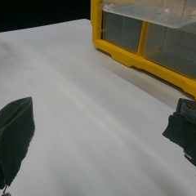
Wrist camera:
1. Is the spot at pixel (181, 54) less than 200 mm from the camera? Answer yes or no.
No
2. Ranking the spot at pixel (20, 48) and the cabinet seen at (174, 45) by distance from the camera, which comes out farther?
That's the spot at pixel (20, 48).
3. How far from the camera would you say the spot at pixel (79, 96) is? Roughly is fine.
276 mm or so.
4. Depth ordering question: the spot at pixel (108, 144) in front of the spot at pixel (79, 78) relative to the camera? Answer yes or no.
Yes
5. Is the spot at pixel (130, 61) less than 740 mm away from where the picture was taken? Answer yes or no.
Yes
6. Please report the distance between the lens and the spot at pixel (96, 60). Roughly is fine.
382 mm or so.
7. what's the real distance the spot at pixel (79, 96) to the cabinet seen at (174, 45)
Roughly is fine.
Around 167 mm, point to point.
